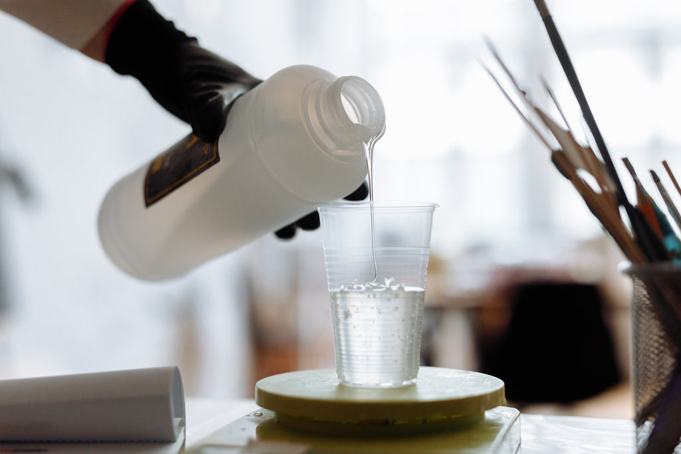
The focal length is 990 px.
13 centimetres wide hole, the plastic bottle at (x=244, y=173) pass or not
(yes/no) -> yes
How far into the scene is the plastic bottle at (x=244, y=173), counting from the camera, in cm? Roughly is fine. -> Approximately 64 centimetres.
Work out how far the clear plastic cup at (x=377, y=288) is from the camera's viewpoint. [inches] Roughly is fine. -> The depth is 22 inches.
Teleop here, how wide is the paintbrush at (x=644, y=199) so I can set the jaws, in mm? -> 8 millimetres wide.
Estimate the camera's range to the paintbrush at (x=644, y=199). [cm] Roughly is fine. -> The depth is 51 centimetres.
